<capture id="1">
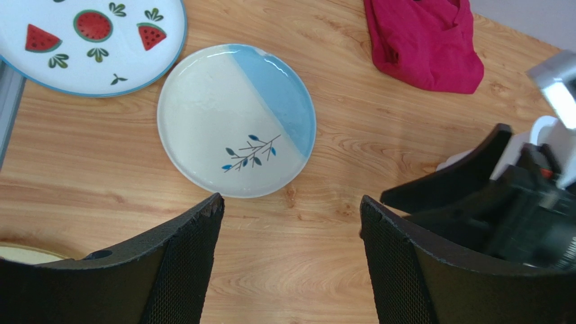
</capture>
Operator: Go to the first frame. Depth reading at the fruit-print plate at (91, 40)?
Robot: 0.343 m.
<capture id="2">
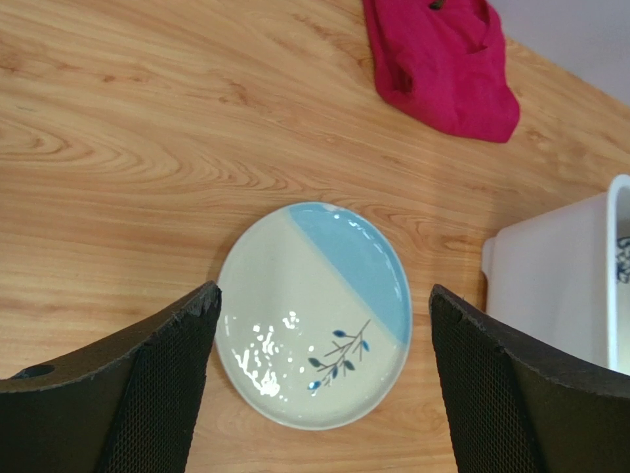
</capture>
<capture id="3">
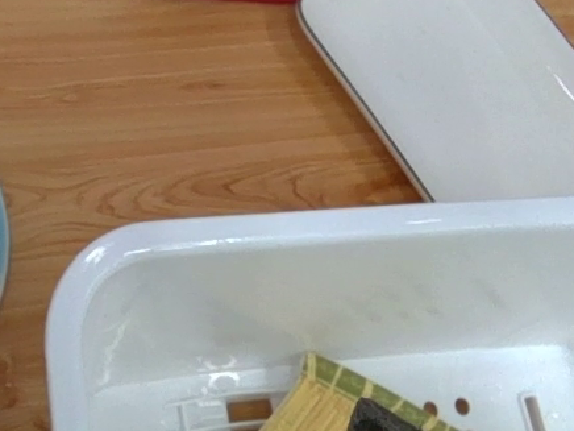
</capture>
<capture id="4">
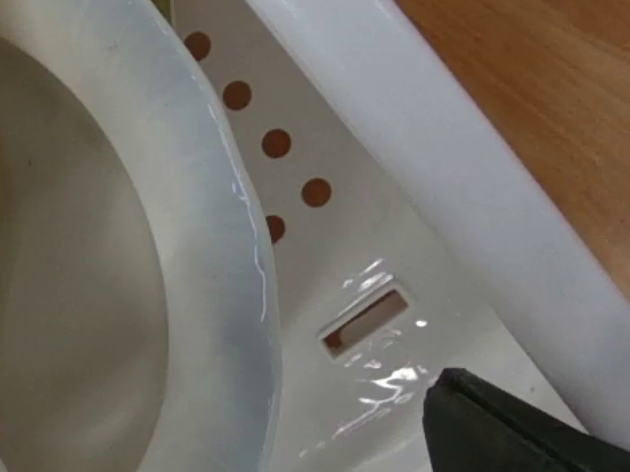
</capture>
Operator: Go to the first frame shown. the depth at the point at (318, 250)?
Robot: 0.410 m.
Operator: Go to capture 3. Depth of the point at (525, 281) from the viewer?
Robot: 0.401 m.
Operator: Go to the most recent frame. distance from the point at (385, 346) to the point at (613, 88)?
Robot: 0.101 m.
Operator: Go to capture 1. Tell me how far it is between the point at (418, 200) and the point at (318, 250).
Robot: 0.180 m.
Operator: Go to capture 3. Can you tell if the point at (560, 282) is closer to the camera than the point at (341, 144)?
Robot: Yep.
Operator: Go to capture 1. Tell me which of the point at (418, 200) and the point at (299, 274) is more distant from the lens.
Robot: The point at (299, 274).
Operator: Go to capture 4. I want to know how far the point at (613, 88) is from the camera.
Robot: 0.265 m.
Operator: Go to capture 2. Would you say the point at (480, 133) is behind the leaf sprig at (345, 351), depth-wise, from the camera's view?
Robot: Yep.
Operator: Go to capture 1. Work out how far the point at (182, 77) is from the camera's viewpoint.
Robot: 0.371 m.
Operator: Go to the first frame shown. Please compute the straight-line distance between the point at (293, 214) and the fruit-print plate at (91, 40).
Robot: 0.329 m.
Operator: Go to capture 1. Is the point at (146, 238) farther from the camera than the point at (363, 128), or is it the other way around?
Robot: The point at (363, 128).
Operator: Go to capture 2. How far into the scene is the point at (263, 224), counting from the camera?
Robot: 0.386 m.
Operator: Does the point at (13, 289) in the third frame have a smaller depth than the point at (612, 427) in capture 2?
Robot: Nope.
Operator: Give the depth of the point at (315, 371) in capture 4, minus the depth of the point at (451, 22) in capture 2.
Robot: -0.257 m.
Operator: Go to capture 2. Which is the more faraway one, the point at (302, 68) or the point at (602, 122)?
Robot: The point at (602, 122).
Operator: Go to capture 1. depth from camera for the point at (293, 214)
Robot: 0.405 m.
